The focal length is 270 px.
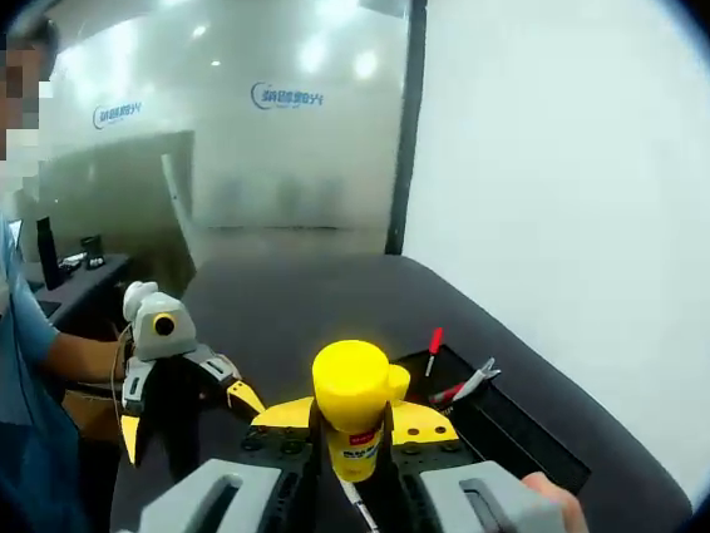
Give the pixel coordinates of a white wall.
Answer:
[585, 192]

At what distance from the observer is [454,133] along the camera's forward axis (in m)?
0.67

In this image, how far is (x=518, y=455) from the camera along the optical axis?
0.14 meters

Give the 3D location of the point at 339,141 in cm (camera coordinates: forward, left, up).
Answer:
(84.6, 5.4, 43.6)

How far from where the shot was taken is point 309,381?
13.33 inches

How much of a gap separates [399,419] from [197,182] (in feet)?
3.07

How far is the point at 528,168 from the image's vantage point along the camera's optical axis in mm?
450

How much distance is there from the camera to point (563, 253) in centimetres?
38.6

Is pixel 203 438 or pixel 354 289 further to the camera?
pixel 354 289

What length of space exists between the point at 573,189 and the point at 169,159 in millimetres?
1109

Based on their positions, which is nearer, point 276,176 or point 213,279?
point 213,279

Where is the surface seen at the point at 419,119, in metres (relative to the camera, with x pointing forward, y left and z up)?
(0.839, -0.232, 0.536)

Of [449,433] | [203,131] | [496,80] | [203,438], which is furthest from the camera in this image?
[203,131]

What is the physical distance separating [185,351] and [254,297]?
0.31m

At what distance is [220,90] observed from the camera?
657 mm

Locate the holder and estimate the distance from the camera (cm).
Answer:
[518, 420], 17.3 cm

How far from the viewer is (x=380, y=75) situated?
2.577 ft

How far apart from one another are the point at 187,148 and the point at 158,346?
0.77m

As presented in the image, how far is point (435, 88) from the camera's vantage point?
0.72 metres
